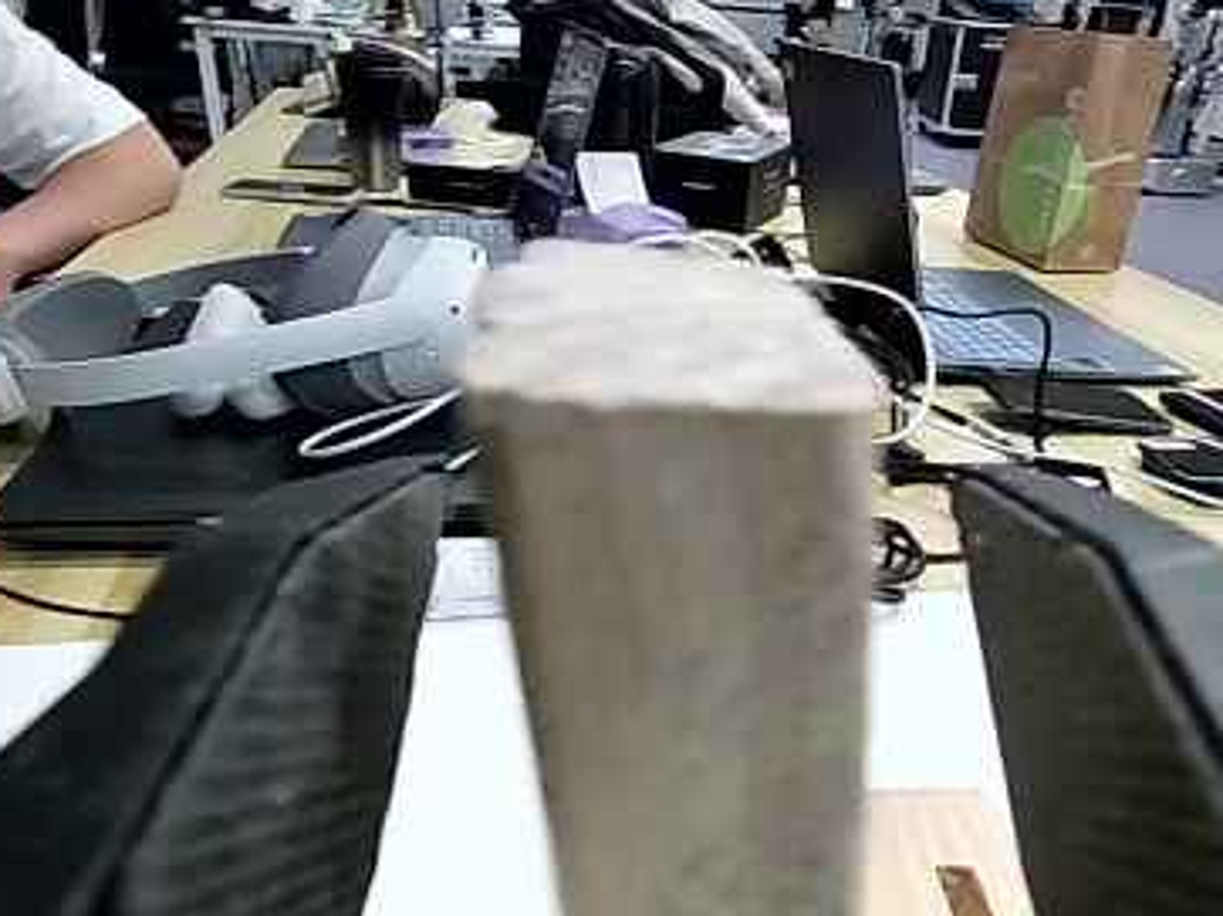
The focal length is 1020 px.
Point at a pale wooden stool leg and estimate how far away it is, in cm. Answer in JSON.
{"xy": [667, 806], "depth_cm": 9.4}
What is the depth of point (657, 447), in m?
0.08
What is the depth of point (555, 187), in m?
1.05
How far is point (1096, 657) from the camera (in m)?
0.07
